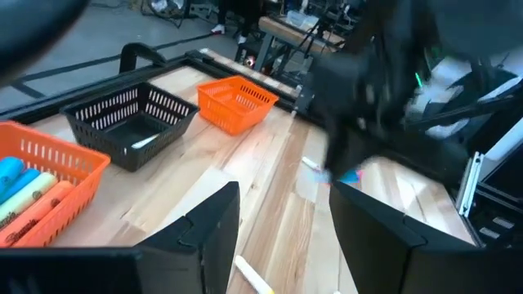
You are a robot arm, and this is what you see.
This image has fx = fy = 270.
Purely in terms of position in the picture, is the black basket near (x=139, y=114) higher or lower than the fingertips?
In the picture, the black basket near (x=139, y=114) appears higher than the fingertips.
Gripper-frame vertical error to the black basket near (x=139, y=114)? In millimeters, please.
It's 41 mm down.
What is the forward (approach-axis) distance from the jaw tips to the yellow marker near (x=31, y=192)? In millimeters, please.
125 mm or so.
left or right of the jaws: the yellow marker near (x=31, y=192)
Confirmed: left.
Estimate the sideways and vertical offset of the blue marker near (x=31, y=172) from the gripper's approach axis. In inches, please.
Go 10 in to the left and 2 in down.
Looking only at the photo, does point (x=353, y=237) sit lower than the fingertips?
Yes.
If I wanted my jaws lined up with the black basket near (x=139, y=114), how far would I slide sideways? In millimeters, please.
Roughly 219 mm to the left.
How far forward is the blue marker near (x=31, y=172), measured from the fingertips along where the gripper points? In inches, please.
6 in in the pointing direction.
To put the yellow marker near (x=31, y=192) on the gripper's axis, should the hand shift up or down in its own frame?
Go down.
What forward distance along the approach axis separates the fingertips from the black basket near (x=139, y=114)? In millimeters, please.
338 mm along the approach axis.
